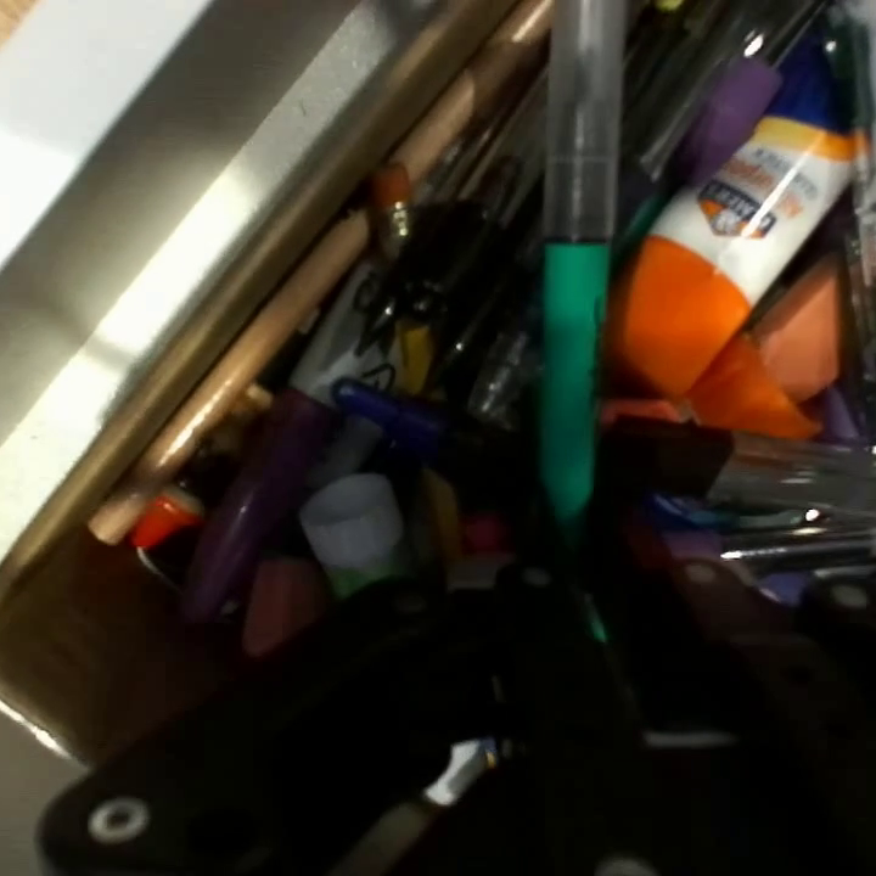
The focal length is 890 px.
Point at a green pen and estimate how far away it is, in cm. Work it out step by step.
Position in the image: (563, 430)
Endpoints: (545, 270), (608, 274)
Apparent size = √((608 − 545)² + (274 − 270)²) = 63 px
Physical size ≈ 1.0 cm
Distance from the camera = focal length × physical size ÷ apparent size = 890 × 1.0 ÷ 63 = 14.1 cm
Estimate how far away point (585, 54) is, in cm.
13.8
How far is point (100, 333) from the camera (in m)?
0.232
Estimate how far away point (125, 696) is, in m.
0.158
